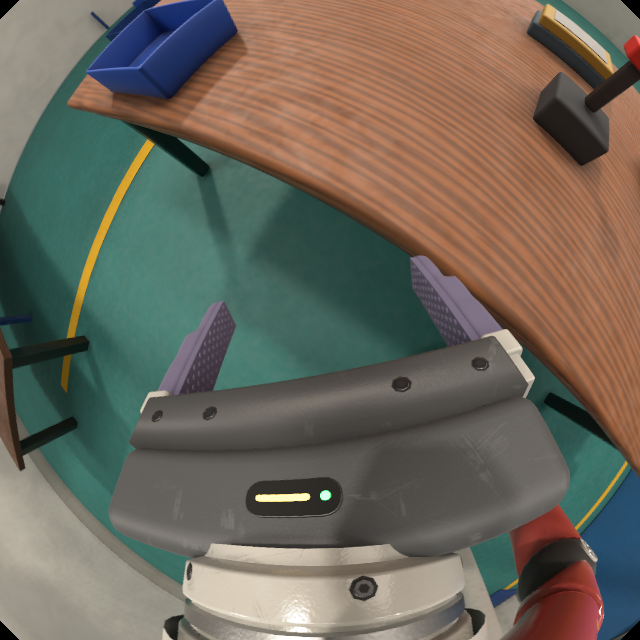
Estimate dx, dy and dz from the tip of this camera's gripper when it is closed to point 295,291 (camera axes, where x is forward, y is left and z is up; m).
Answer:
(0.933, 0.099, 0.102)

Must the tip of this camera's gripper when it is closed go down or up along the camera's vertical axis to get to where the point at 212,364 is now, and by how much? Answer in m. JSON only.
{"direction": "down", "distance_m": 0.038}

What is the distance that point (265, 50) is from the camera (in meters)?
0.27

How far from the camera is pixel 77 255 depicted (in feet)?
4.00

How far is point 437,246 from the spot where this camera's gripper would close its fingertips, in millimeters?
197

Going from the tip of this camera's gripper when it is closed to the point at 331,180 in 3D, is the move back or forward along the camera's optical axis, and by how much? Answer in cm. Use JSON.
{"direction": "forward", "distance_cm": 13.0}

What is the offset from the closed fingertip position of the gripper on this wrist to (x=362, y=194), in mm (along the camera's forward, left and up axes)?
(128, -51, 129)

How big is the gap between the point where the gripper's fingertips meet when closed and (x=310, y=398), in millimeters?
96

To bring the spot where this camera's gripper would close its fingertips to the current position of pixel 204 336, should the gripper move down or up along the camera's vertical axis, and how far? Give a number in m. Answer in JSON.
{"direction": "down", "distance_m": 0.024}

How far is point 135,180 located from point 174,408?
1.70m

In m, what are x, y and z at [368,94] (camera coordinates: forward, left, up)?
(0.264, -0.066, 0.307)

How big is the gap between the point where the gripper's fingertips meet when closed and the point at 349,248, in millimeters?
944

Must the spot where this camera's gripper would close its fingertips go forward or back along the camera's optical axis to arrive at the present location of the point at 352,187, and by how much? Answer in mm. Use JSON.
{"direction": "forward", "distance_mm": 128}

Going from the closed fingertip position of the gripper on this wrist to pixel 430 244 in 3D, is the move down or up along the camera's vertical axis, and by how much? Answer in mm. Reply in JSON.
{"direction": "up", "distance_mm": 71}

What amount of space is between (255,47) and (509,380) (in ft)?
1.80

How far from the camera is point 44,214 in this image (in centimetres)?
125.3

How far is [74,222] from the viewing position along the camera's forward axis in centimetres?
120.5

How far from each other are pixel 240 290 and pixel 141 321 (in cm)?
62.2

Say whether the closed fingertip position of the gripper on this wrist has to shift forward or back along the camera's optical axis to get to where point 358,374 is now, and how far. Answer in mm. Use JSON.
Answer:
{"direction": "back", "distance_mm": 87}

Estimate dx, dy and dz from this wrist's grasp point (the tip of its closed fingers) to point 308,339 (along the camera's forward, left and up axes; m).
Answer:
(0.945, 0.046, -0.097)
